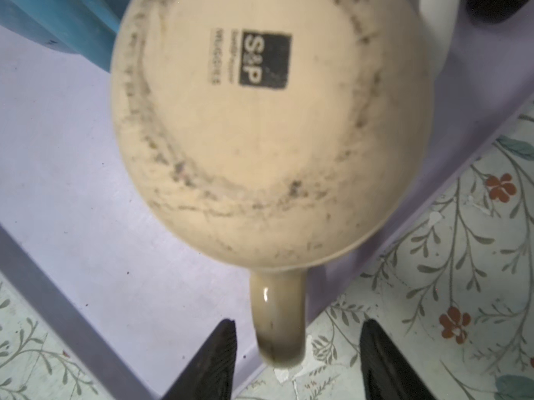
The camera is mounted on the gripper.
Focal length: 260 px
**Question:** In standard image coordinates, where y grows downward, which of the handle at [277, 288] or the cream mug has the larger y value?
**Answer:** The handle

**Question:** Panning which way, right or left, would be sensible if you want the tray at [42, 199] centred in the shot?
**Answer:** Left

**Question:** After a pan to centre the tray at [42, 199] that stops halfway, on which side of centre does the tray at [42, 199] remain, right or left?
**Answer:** Left

